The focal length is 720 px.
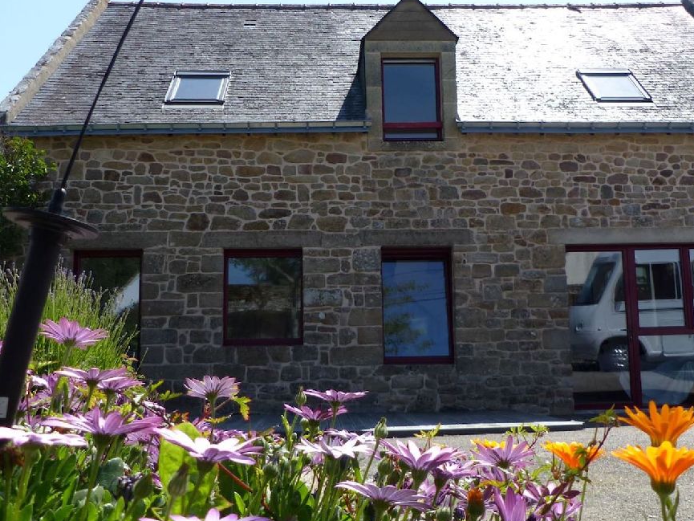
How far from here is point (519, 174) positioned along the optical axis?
30.3 ft

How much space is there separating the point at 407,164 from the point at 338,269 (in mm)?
1608

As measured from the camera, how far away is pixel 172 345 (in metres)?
8.64

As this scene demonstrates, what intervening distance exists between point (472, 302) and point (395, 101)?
2.83 m

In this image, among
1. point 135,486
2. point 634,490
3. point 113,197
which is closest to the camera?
point 135,486

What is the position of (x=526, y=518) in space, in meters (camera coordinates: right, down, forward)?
(0.30, 0.44, 1.25)

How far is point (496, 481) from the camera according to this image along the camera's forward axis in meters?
1.51

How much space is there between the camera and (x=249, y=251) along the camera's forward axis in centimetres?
909

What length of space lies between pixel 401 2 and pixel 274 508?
8.77 metres

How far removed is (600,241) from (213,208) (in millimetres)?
4899

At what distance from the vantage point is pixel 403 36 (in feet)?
30.6

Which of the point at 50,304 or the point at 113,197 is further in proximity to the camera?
the point at 113,197

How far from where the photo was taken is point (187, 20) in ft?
38.1

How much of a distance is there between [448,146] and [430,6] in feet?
14.3

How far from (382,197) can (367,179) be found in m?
0.30

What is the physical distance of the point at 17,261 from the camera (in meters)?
8.56

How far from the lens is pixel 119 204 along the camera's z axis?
884cm

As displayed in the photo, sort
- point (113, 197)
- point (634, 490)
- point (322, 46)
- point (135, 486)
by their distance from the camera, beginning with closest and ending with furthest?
point (135, 486), point (634, 490), point (113, 197), point (322, 46)

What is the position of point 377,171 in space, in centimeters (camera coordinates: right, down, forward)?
(39, -113, 912)

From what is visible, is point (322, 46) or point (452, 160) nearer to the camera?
point (452, 160)

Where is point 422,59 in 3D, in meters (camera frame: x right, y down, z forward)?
(1.01, -2.69, 9.56)

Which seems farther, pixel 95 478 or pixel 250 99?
pixel 250 99

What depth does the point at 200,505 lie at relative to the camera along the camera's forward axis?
127cm
